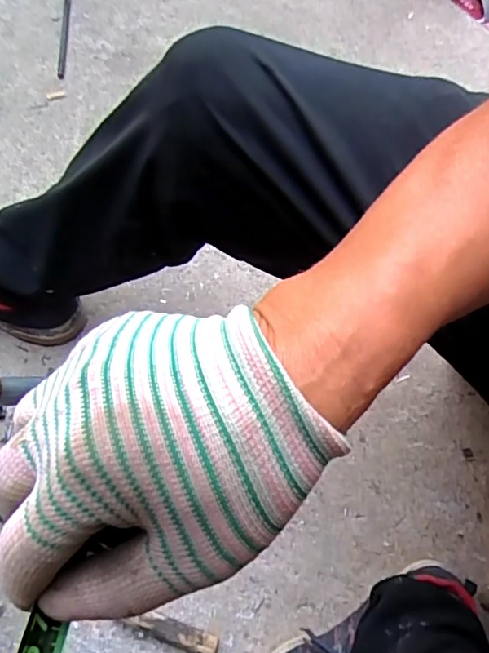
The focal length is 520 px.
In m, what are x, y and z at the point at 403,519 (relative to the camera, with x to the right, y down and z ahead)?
(0.194, 0.235, 0.652)

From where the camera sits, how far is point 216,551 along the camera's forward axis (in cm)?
17.5

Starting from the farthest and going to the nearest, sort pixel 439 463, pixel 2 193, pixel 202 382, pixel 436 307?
pixel 2 193 > pixel 439 463 > pixel 436 307 > pixel 202 382

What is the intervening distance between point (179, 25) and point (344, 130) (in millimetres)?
814

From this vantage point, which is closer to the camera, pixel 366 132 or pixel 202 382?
pixel 202 382

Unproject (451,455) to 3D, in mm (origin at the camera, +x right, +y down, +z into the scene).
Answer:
(265, 165, 681)

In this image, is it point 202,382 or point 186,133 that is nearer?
point 202,382

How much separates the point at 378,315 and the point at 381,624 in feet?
1.431

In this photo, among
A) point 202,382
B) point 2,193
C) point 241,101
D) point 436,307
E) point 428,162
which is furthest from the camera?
point 2,193

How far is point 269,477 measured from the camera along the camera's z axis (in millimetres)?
174

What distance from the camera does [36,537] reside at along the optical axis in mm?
172

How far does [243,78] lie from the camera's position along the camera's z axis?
0.354 metres

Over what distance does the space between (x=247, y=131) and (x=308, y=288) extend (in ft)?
0.647

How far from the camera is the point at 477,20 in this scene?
0.988 metres

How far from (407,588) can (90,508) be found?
464 mm

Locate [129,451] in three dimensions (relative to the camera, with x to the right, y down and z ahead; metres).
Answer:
(-0.036, 0.039, 0.165)

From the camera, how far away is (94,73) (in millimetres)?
935

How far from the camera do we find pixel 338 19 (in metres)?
1.014

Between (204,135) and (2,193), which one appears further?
(2,193)

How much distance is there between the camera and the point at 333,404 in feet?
0.610

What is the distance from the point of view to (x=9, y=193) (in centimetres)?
83.2

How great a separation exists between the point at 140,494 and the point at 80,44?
1035 mm

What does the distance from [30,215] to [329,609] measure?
54.7 cm
